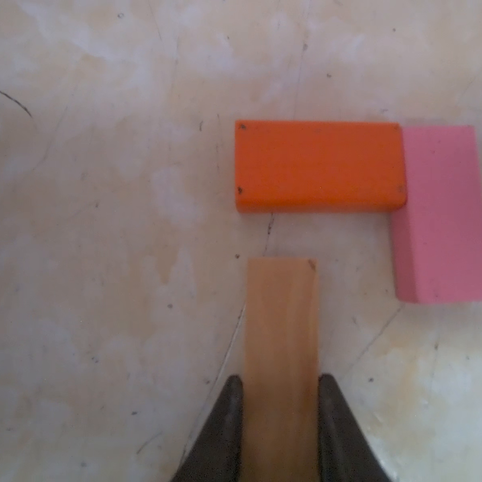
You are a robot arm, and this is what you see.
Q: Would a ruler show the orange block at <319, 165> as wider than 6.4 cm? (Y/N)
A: N
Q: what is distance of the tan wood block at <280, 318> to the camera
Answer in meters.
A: About 0.090 m
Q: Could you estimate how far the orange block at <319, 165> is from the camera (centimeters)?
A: About 9.5 cm
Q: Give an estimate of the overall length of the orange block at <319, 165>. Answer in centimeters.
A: About 6.0 cm
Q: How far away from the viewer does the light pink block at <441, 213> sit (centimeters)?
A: About 9.6 cm
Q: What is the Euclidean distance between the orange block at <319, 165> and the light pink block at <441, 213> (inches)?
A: About 1.8 in
